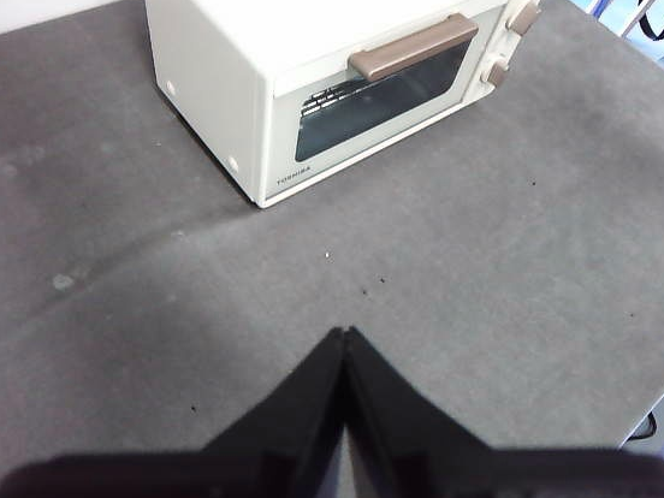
Checking: how far is the point at column 48, row 96 from my camera right now?
Answer: 0.619 meters or so.
Give the depth of the point at column 362, row 134 relative to the camera.
Answer: Roughly 0.575 meters.
Estimate the distance between the camera and the oven @ column 347, row 54.
Answer: 0.447 meters, roughly.
Does the point at column 61, row 482 fall at a range of less than 0.04 meters from the camera?
Answer: No.
Of the point at column 213, row 191 and the point at column 125, row 309, which is a longer way from the camera?
Answer: It would be the point at column 213, row 191.
